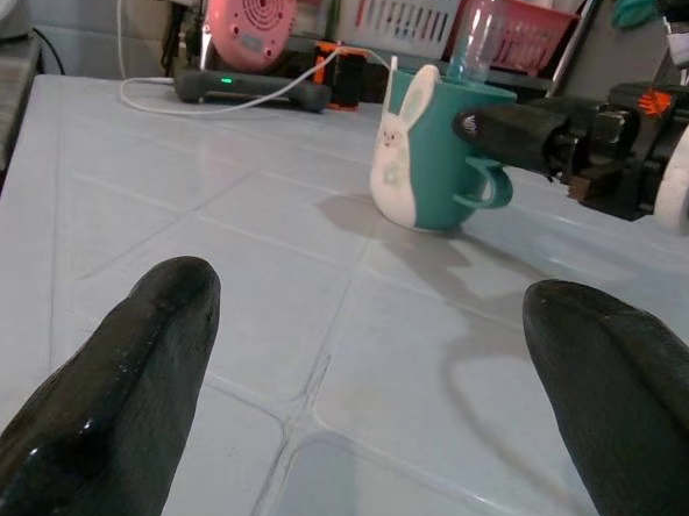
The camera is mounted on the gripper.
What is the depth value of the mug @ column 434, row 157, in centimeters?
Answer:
28.9 cm.
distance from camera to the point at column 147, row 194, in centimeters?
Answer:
30.7 cm.
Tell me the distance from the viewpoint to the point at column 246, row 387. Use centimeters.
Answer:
16.9 cm.
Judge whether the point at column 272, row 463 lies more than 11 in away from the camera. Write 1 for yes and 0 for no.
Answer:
0
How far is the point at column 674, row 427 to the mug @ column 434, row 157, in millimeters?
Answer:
244 mm.
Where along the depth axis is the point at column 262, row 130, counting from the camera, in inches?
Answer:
20.2 in.
